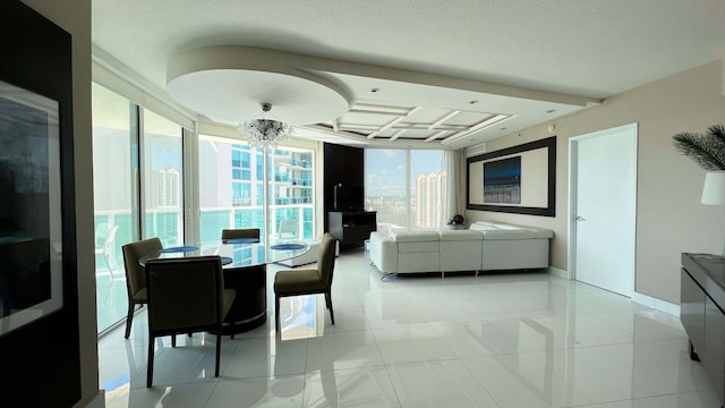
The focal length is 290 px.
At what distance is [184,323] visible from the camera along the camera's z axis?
6.89 ft

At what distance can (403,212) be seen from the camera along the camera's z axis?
26.0 feet

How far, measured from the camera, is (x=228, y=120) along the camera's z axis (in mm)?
4629

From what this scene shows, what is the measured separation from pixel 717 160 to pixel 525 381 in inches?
101

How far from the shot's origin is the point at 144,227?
140 inches

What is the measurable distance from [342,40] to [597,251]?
4.56 meters

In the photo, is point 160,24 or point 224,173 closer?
point 160,24

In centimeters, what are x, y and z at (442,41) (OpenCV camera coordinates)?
(72, -146, 262)

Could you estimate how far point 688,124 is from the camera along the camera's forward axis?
3.18 meters

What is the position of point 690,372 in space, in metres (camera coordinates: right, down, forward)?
(2.46, 1.26, 2.19)

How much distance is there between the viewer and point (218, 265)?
2107 millimetres

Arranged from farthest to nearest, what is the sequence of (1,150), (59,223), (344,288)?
(344,288) > (59,223) > (1,150)

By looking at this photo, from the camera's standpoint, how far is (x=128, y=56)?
2846 millimetres

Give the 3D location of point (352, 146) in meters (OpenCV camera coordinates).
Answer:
(-0.25, -1.48, 7.56)

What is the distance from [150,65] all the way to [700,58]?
5580mm

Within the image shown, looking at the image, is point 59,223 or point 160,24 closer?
point 59,223

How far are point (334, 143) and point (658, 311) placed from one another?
617 centimetres

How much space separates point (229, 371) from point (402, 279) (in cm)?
301

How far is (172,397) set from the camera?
1.94 metres

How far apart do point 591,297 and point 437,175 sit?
4717 mm

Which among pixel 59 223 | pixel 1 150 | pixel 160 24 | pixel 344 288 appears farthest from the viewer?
pixel 344 288

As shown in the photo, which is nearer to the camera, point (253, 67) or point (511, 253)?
point (253, 67)

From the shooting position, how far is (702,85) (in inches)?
120
